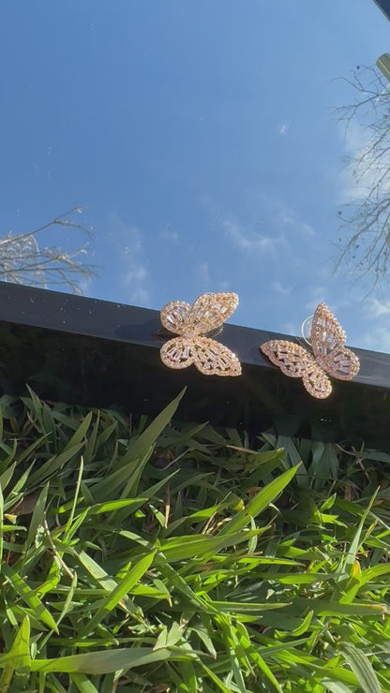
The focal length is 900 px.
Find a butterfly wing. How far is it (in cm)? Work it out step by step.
Position in the image: (332, 346)
Edge pixels: (316, 308), (347, 379)
Span in the image = sqrt((347 - 316)^2 + (379 - 308)^2) = 77 px
True span: about 2.1 cm
Distance from the camera = focal length * true span / span in the image = 900 * 2.1 / 77 = 24.5 cm
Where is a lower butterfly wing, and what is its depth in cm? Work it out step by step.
Position in the image: (298, 365)
Edge pixels: (264, 342), (330, 392)
Span in the image = sqrt((330 - 264)^2 + (392 - 342)^2) = 83 px
True span: about 2.2 cm
Distance from the camera = focal length * true span / span in the image = 900 * 2.2 / 83 = 23.9 cm
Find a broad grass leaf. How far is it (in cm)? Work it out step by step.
Position in the image: (104, 660)
Edge pixels: (31, 668), (230, 692)
Span in the image = sqrt((230 - 31)^2 + (692 - 668)^2) = 200 px
True span: about 4.3 cm
Distance from the camera = focal length * true span / span in the image = 900 * 4.3 / 200 = 19.4 cm
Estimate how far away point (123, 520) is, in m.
0.231
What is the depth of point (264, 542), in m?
0.243
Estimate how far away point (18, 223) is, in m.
0.239
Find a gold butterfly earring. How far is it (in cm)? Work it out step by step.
Position in the image: (320, 357)
Edge pixels: (268, 358), (355, 354)
Span in the image = sqrt((355 - 268)^2 + (358 - 354)^2) = 87 px
True span: about 2.3 cm
Distance from the camera = focal length * true span / span in the image = 900 * 2.3 / 87 = 23.8 cm
